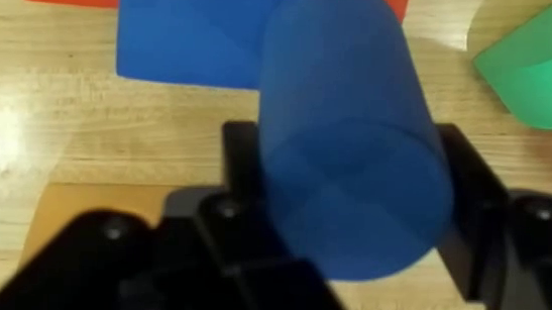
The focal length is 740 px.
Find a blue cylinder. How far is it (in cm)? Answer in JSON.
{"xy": [354, 164], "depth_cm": 13.8}
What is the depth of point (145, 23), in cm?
21.1
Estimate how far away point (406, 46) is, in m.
0.174
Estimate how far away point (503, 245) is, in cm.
12.5
